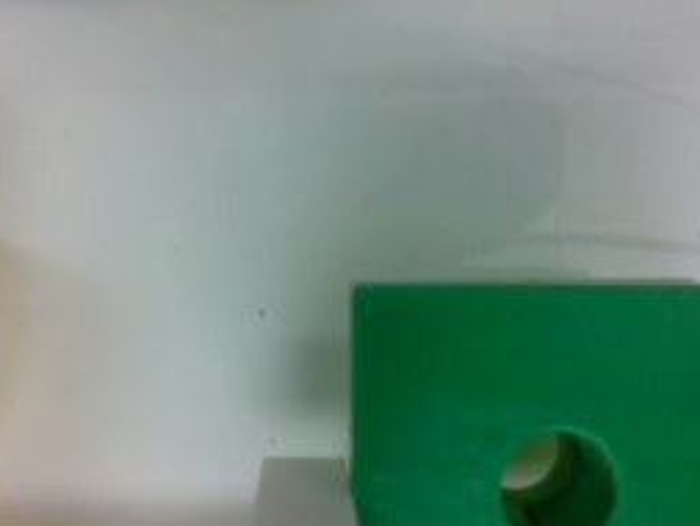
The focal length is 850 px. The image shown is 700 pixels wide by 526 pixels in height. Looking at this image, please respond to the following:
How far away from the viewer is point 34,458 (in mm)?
167

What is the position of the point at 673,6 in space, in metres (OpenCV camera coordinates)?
(0.065, -0.052, 0.174)

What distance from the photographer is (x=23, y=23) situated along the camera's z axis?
16.5 centimetres

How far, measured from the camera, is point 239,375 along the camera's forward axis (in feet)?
0.555

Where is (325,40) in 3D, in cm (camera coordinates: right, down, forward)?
(-0.5, -4.4, 16.9)

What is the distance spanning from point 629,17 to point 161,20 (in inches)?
3.68

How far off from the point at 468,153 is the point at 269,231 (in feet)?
0.141

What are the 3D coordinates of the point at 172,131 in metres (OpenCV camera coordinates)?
(-0.035, -0.026, 0.167)

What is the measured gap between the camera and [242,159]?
0.168 meters

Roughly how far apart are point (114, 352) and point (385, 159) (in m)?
0.066

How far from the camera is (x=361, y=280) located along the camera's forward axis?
0.559 ft

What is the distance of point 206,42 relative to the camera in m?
0.168

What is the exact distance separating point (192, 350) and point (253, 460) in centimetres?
2.5

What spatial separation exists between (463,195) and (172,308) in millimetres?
62

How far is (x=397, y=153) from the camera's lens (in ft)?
0.559

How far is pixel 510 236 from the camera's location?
0.565ft

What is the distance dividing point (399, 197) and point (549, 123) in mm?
34

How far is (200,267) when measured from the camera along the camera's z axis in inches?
6.62
